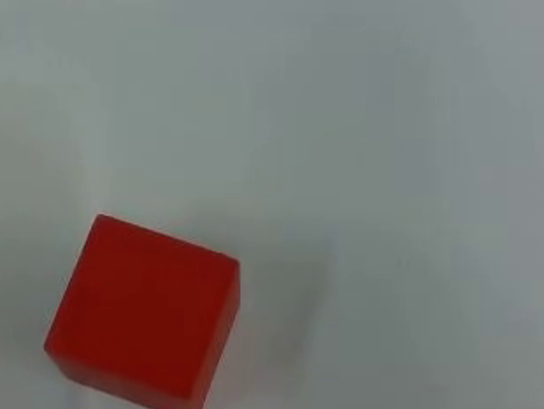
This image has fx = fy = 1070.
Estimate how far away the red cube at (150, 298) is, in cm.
36.1
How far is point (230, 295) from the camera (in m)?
0.339
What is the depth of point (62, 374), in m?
0.380
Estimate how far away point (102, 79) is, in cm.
41.6
